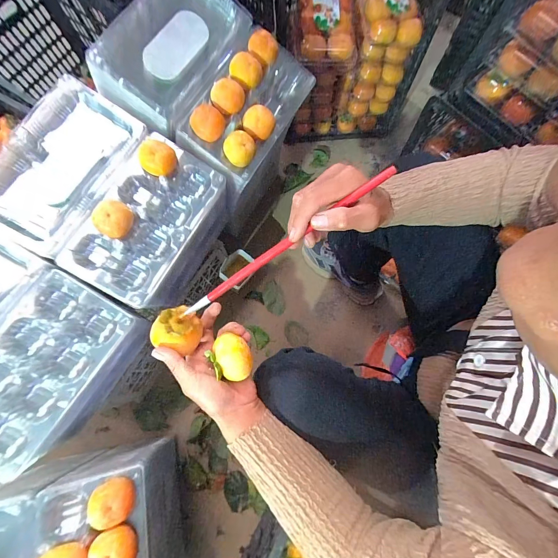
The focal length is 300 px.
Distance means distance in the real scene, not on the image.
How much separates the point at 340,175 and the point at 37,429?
532mm

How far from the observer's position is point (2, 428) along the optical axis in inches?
16.50

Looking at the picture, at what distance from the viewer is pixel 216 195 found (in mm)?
510

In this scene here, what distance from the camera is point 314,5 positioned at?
2.290ft

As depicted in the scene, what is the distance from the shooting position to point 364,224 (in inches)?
10.77

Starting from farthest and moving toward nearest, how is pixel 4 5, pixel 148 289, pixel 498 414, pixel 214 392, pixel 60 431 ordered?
pixel 4 5, pixel 60 431, pixel 148 289, pixel 214 392, pixel 498 414

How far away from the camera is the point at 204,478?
28.67 inches

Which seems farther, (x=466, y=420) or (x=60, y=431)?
(x=60, y=431)

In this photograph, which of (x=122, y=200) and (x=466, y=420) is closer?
(x=466, y=420)

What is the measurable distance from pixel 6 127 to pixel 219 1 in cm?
60.4

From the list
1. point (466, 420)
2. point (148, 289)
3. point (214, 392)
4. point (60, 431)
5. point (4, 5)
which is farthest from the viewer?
point (4, 5)

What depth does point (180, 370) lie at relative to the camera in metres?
0.328

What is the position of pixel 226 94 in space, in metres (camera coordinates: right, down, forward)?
(-0.087, -0.304, 0.481)

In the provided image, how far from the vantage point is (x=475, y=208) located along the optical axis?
358 millimetres

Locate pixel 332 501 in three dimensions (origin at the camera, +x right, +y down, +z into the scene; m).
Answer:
(0.057, 0.234, 0.317)

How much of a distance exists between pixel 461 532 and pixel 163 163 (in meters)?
0.531

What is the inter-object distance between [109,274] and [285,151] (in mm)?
688

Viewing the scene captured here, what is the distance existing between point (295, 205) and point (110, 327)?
38.0cm

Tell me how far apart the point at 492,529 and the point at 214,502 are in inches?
27.97

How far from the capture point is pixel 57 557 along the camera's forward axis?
0.407 m

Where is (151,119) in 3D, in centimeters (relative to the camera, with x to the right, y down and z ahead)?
(-21.1, -26.3, 48.3)

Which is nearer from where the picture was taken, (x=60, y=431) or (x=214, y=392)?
(x=214, y=392)

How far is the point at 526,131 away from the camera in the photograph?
0.545 meters
